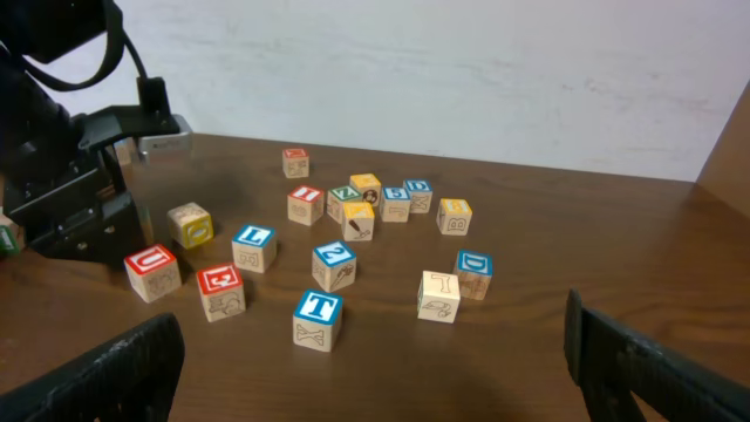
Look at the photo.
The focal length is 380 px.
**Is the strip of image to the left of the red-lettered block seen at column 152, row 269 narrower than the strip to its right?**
yes

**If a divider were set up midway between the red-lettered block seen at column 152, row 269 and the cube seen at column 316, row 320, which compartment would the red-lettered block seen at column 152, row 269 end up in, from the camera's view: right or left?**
left

